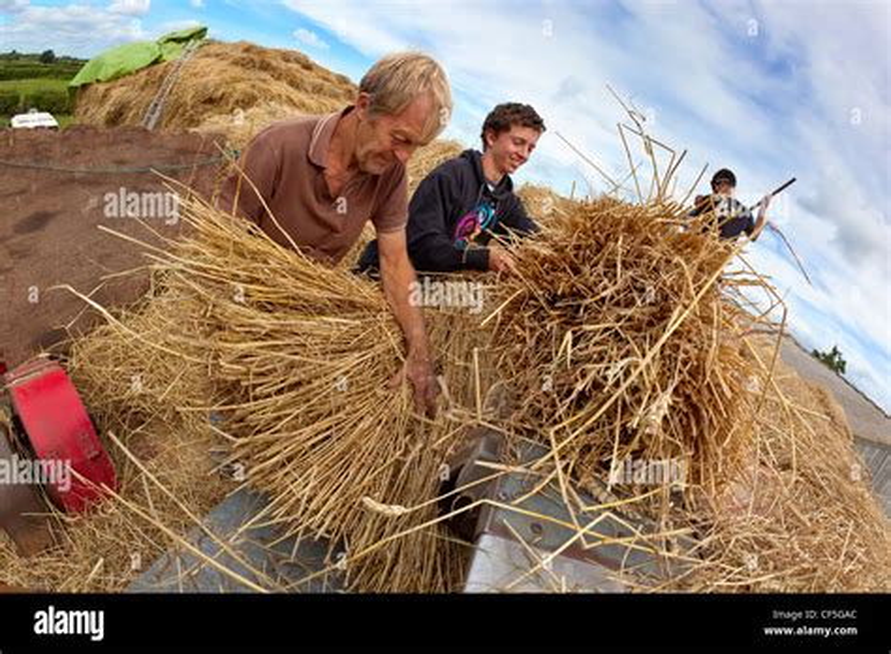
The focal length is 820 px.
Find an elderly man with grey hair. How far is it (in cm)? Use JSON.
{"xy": [354, 185], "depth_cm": 231.1}
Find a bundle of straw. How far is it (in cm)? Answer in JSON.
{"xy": [626, 341], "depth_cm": 173.1}
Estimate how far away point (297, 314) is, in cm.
195.4
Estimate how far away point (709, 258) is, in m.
1.75
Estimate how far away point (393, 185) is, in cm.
235.9
